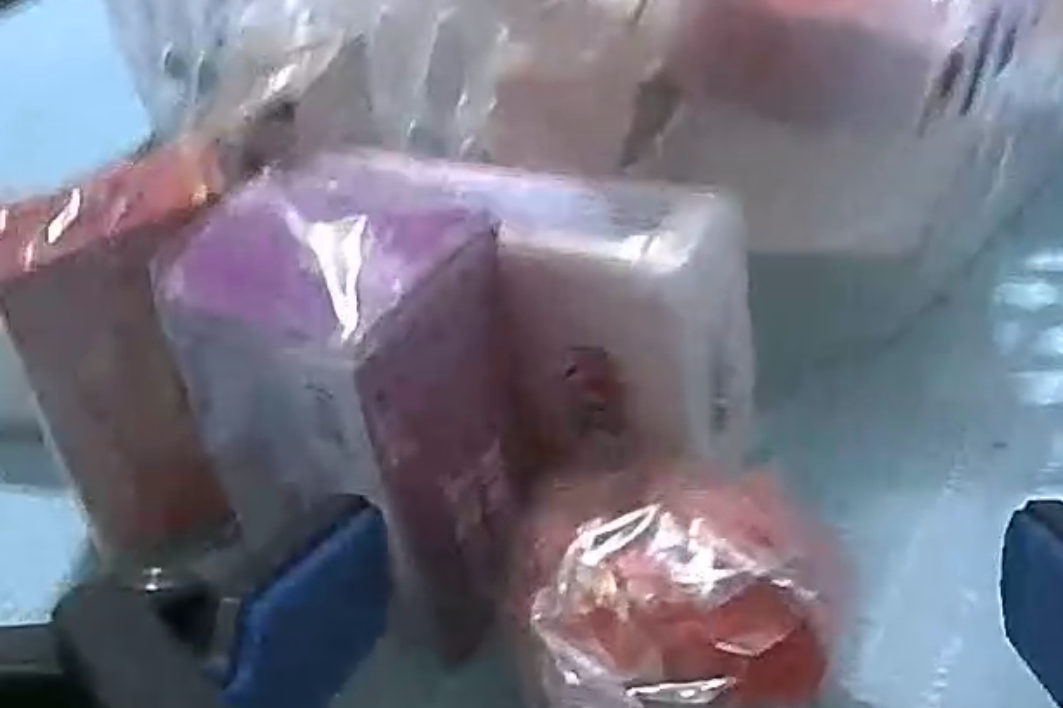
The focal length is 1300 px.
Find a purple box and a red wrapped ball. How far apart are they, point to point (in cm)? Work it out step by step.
Purple box: pixel (354, 357), depth ≈ 14.8 cm
Red wrapped ball: pixel (682, 625), depth ≈ 14.4 cm
Difference in the image plane ≈ 4.9 cm
Depth difference = 14.8 - 14.4 = 0.4 cm
Total distance = √(difference in the image plane² + depth difference²) = √(4.9² + 0.4²) = 4.9 cm
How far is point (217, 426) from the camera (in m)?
0.167
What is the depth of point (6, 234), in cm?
17.7
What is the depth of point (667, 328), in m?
0.173
